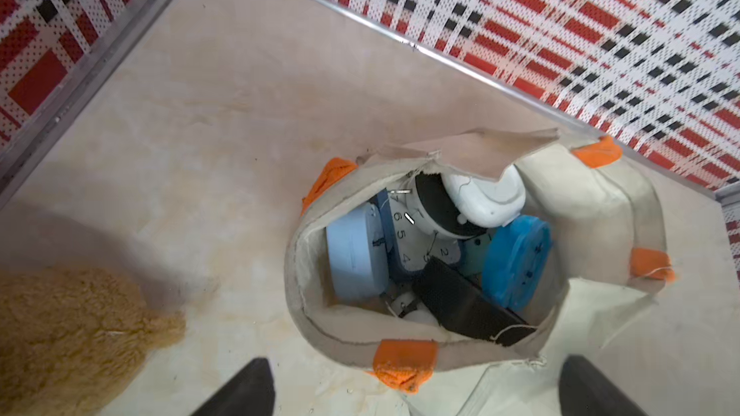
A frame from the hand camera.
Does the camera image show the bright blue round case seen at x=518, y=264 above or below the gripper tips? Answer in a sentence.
The bright blue round case seen at x=518, y=264 appears above the gripper tips in the camera image.
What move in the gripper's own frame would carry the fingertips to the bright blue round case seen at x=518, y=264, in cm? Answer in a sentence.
The gripper should go 11.0 centimeters right, 14.6 centimeters down and 22.6 centimeters forward.
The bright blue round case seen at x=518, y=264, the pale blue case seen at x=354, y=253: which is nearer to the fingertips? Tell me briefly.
The pale blue case is the closer one.
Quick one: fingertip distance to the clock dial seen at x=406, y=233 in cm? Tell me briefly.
Approximately 33.5 centimeters.
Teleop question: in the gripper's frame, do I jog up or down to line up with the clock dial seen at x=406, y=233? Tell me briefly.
The gripper should go down.
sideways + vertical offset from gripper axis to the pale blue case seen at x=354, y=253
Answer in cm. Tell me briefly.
Go 5.8 centimeters left and 11.0 centimeters down.
